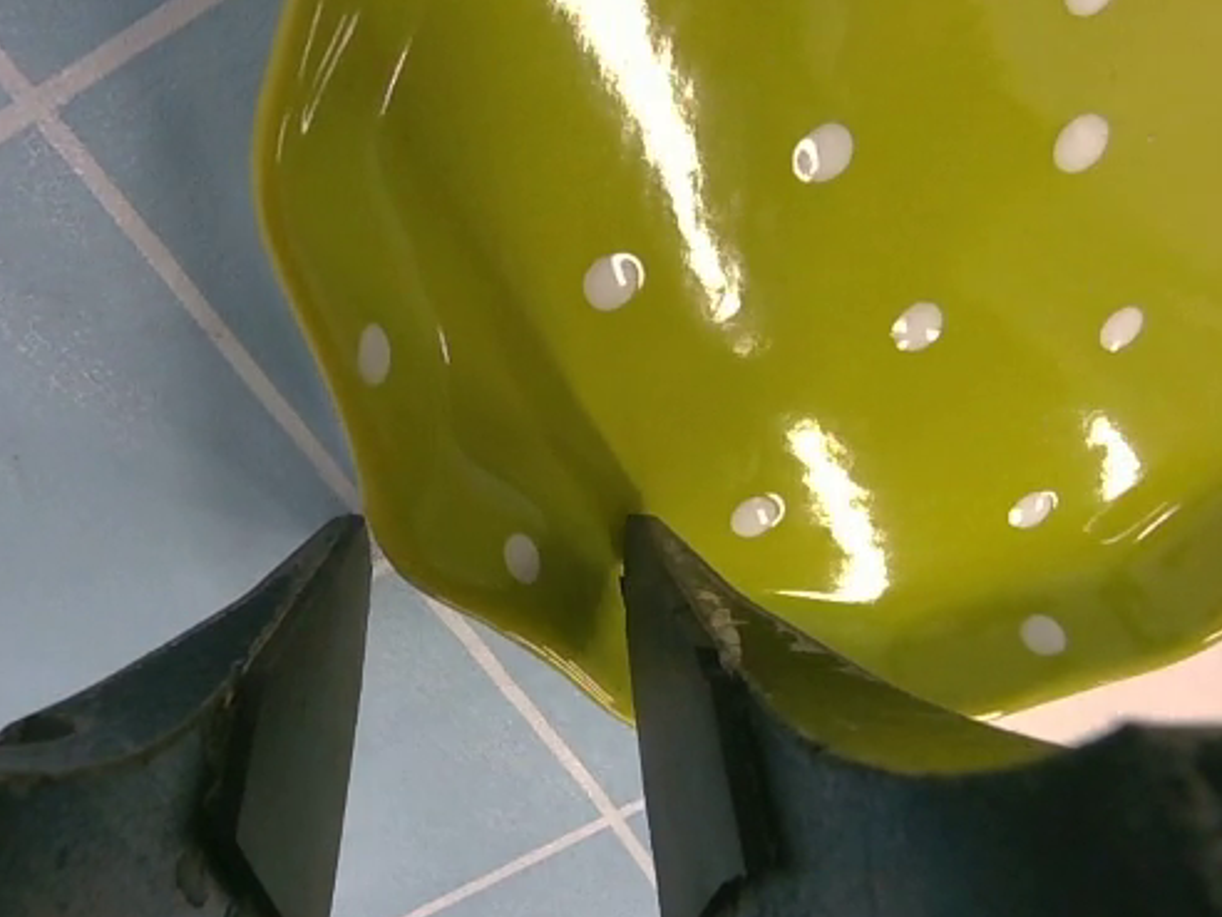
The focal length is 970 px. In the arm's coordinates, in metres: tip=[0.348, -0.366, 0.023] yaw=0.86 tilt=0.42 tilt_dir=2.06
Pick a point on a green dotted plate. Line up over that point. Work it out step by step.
Green dotted plate: at (793, 187)
Spot straight below the gripper: (491, 535)
Offset right in the image ≈ 0.039 m
Offset up in the image ≈ 0.053 m
Image right, in the arm's axes = (cos(yaw), sin(yaw)) = (cos(0.86), sin(0.86)) = (0.652, 0.758)
Image up, in the arm's axes = (-sin(yaw), cos(yaw)) = (-0.758, 0.652)
Move = offset right * image right + offset up * image up = 0.039 * (0.652, 0.758) + 0.053 * (-0.758, 0.652) = (-0.015, 0.064) m
Goal = tip + move = (0.348, -0.366) + (-0.015, 0.064) = (0.333, -0.302) m
Length of the move = sqrt((-0.015)^2 + 0.064^2) = 0.066 m
Lined up before moving (within 0.02 m)? 0.066 >= 0.02, so no
